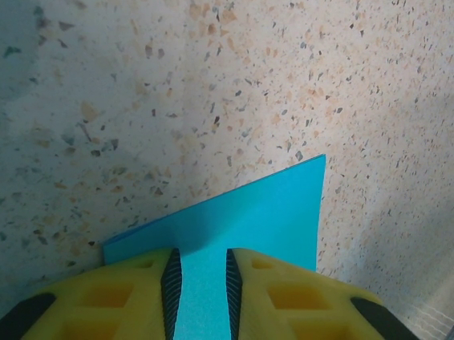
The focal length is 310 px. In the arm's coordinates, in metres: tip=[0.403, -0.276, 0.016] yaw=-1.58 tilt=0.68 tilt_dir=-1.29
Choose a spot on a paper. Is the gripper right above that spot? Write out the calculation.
Paper: at (261, 220)
Going straight down, the gripper lands at: (191, 253)
Gap right in the picture: about 0.031 m
Gap up in the picture: about 0.001 m
Picture right, in the arm's axes = (cos(yaw), sin(yaw)) = (cos(-1.58), sin(-1.58)) = (-0.009, -1.000)
Picture up, in the arm's axes = (-sin(yaw), cos(yaw)) = (1.000, -0.009)
Move = gap right * picture right + gap up * picture up = 0.031 * (-0.009, -1.000) + 0.001 * (1.000, -0.009) = (0.001, -0.031) m
Target = tip + move = (0.403, -0.276) + (0.001, -0.031) = (0.404, -0.307) m
Length of the move = sqrt(0.001^2 + (-0.031)^2) = 0.031 m
Lined up (within 0.02 m)? 0.031 >= 0.02, so no
